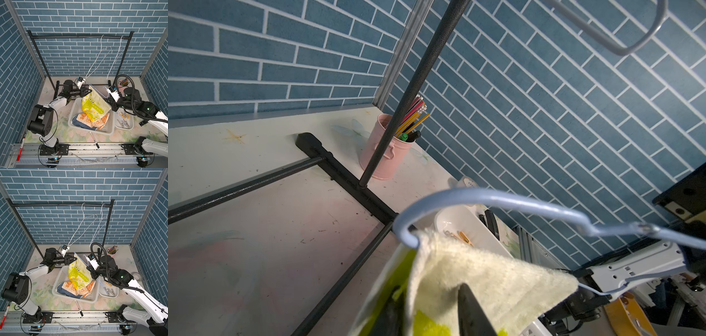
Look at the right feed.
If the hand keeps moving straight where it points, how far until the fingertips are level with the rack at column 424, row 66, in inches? 9.5in
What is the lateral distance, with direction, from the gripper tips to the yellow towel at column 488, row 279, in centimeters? 2.9cm right
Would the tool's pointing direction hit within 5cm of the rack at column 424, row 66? No
